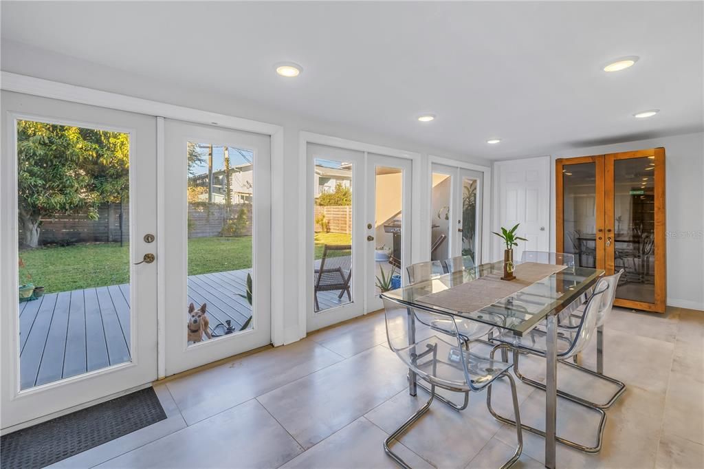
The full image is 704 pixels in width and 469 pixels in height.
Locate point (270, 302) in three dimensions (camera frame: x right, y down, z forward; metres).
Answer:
(-0.76, 0.64, 3.02)

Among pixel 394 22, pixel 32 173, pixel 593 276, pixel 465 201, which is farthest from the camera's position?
pixel 465 201

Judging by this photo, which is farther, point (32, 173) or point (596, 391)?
point (596, 391)

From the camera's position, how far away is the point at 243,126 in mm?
2727

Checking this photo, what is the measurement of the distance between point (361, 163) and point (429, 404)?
2.58 metres

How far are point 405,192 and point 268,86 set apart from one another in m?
2.35

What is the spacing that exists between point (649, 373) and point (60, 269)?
4.23 metres

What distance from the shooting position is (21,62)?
1.83m

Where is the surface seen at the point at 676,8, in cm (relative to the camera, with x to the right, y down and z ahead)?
(148, -103, 149)

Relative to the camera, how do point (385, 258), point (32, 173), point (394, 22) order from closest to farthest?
1. point (394, 22)
2. point (32, 173)
3. point (385, 258)

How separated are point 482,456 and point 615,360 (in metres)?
1.85

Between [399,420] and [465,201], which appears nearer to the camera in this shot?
[399,420]

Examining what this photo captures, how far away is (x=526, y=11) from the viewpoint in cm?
151

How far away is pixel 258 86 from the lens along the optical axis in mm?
2381

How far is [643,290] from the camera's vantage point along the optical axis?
13.0 feet

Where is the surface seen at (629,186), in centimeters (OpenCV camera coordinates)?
(341, -60, 401)

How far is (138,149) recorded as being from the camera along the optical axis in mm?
2268

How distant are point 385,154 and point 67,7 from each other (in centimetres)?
300

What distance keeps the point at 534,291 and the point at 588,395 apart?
816 mm

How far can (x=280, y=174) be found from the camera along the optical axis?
115 inches

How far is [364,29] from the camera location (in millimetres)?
1663

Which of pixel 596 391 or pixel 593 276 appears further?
pixel 593 276

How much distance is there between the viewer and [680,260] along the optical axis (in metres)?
4.02
